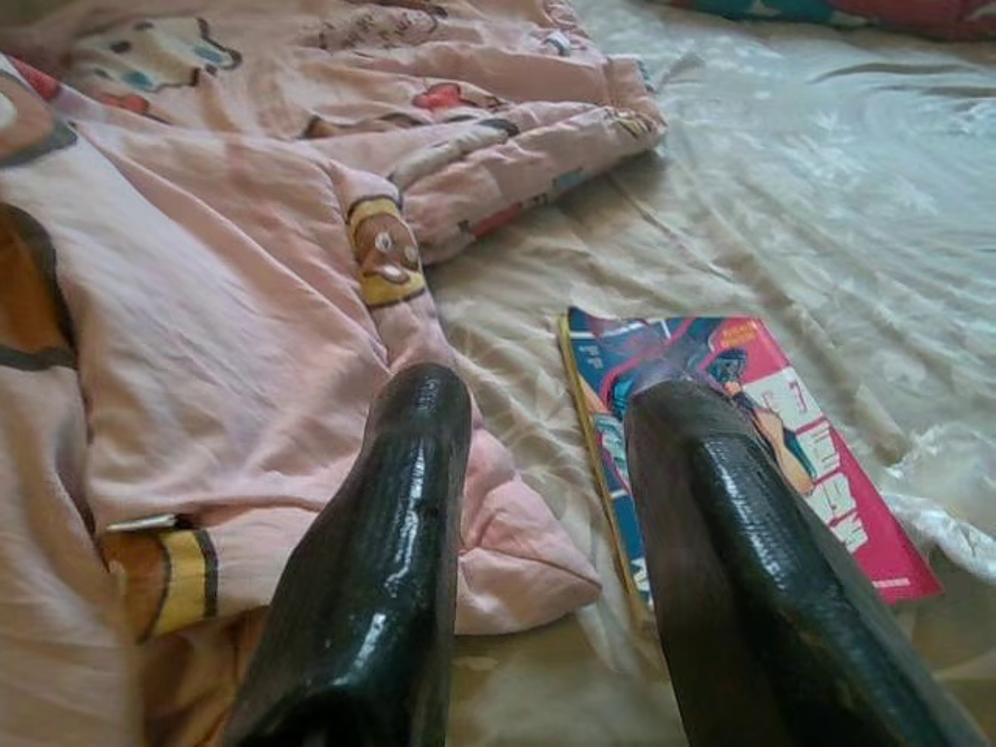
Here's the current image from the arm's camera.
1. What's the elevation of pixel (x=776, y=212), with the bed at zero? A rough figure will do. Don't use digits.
Zero millimetres.
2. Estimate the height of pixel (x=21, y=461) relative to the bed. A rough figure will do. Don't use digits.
Seventy-six millimetres.
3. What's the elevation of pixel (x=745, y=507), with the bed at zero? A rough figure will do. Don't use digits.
Two hundred nine millimetres.
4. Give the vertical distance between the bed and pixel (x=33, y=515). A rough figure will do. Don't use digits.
Seventy millimetres.
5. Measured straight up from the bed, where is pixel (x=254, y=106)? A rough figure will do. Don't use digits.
Seventeen millimetres.
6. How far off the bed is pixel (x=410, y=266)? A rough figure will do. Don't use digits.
Forty-four millimetres.
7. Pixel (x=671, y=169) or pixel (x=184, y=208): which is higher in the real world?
Pixel (x=184, y=208).
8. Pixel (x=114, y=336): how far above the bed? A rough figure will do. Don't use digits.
Ninety-one millimetres.
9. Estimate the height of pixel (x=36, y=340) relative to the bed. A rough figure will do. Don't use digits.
Eighty-seven millimetres.
